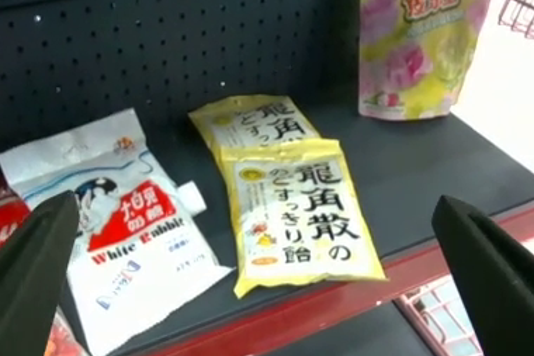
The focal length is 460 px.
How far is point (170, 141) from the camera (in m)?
0.557
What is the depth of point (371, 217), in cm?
47.2
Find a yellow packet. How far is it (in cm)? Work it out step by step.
Location: (298, 223)
Edge pixels: (232, 222), (359, 206)
Span in the image = √((359 − 232)² + (222 − 206)²) = 128 px
Actual span ≈ 12.5 cm
Distance = focal length × actual span / span in the image = 460 × 12.5 / 128 = 44.9 cm
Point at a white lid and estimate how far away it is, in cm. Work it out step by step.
Location: (189, 193)
Edge pixels: (183, 184), (200, 213)
Span in the image = √((200 − 183)² + (213 − 184)²) = 34 px
Actual span ≈ 3.3 cm
Distance = focal length × actual span / span in the image = 460 × 3.3 / 34 = 44.6 cm
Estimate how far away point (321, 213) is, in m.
0.444
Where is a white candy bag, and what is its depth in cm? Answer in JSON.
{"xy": [145, 266], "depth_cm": 39.7}
